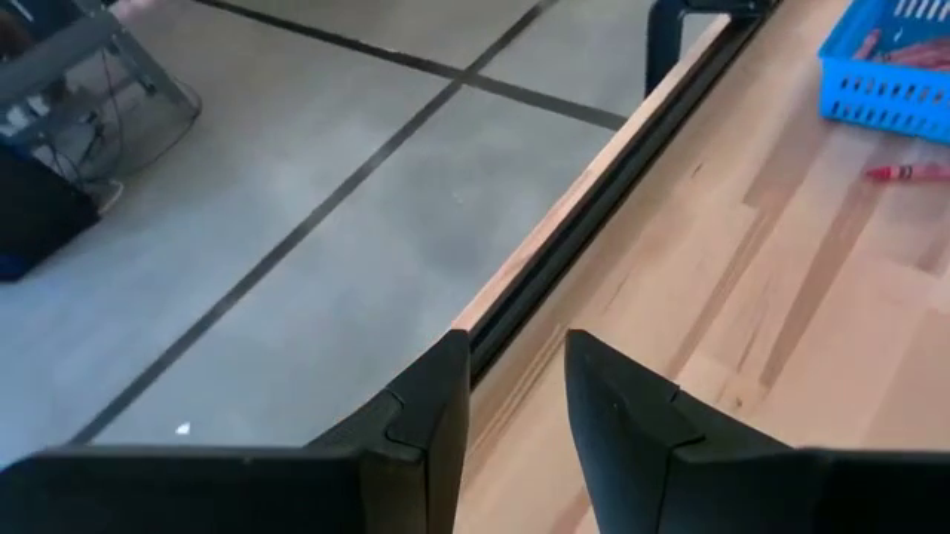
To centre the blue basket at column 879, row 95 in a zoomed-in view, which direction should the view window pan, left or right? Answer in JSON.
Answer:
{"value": "right"}
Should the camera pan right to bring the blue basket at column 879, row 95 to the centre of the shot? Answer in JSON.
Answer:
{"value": "yes"}
